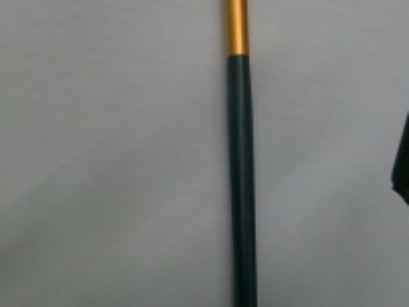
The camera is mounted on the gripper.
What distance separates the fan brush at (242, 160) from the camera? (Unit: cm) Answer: 14.0 cm
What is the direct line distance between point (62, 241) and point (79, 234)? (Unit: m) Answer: 0.005 m
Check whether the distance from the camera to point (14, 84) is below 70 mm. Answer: No
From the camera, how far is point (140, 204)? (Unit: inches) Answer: 5.3 in
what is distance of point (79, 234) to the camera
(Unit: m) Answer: 0.130 m
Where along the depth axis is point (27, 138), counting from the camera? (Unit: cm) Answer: 13.3 cm
